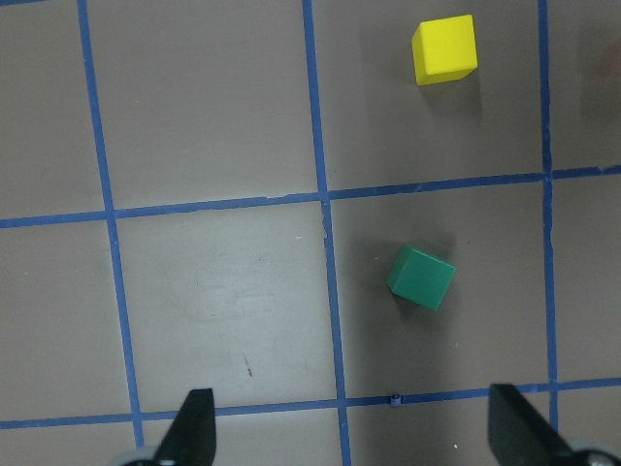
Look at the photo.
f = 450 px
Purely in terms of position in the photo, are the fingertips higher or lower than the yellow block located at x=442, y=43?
In the photo, the fingertips appear lower than the yellow block located at x=442, y=43.
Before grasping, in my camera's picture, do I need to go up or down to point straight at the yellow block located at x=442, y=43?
Go up.
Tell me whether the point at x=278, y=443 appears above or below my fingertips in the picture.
In the picture, the point at x=278, y=443 is below the fingertips.
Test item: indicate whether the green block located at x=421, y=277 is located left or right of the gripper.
Should be right.
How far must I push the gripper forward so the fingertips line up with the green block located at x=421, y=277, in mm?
288 mm or so.
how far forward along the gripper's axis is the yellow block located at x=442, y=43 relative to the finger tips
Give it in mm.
About 291 mm.
